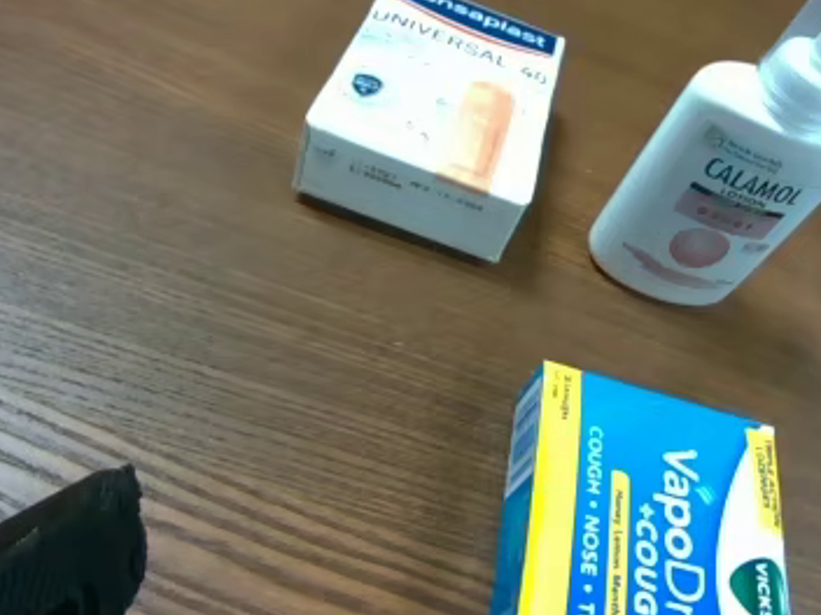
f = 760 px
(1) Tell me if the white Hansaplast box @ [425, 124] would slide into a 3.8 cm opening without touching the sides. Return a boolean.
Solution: false
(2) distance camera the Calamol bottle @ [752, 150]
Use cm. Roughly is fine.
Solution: Approximately 24 cm.
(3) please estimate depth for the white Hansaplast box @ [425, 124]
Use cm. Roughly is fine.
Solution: It's 26 cm away.
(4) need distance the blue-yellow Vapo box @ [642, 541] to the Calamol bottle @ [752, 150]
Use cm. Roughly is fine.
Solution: About 12 cm, straight-line.
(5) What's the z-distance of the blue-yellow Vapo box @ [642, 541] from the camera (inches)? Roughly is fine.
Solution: The blue-yellow Vapo box @ [642, 541] sits about 8 in away.
